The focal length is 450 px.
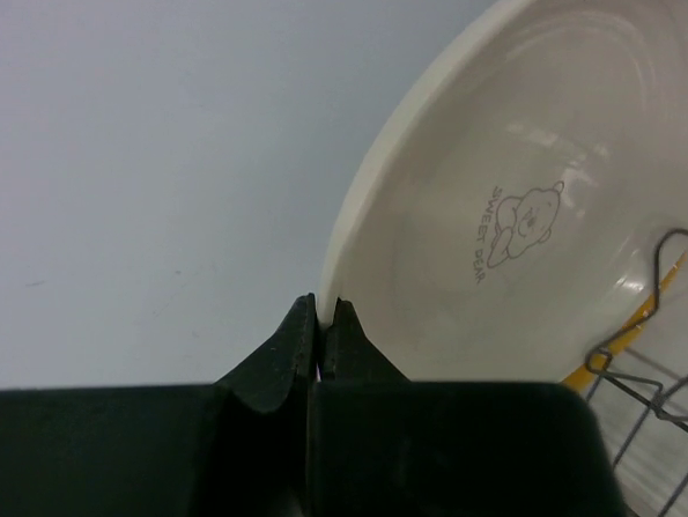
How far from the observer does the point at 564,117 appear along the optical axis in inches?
6.27

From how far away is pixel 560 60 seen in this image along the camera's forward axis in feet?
0.46

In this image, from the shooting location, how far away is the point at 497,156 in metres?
0.15

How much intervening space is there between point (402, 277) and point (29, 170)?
221 mm

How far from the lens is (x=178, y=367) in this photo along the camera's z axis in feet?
1.17

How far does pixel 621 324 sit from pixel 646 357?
7.9 cm

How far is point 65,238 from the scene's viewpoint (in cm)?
27.5

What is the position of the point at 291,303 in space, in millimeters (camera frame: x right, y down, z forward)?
(-44, 38, 382)

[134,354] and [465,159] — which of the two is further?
[134,354]

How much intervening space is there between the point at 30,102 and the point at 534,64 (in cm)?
24.4

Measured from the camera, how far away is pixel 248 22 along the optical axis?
10.59 inches

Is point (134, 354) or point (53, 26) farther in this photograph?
point (134, 354)

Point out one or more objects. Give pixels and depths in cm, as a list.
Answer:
- cream plate (518, 148): 15.8 cm

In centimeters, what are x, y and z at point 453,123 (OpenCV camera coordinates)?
(3.2, -4.0, 13.3)

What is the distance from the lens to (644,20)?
0.463 feet

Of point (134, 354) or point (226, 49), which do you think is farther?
point (134, 354)

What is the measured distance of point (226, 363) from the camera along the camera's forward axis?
37.8 cm

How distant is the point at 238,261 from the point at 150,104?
0.12 meters
